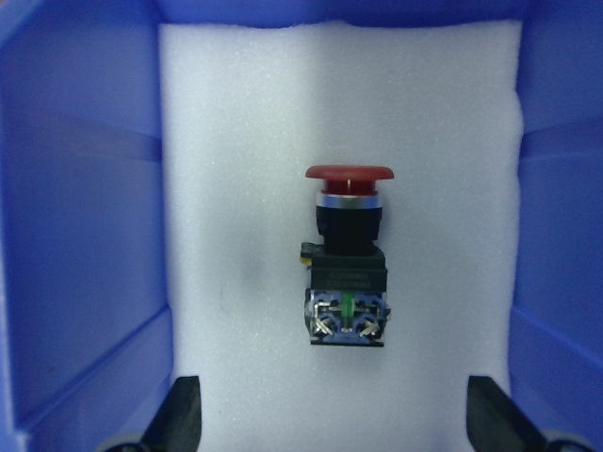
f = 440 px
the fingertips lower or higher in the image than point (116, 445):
higher
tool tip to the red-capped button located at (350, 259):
5.1cm
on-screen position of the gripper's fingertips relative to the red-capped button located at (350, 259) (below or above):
below
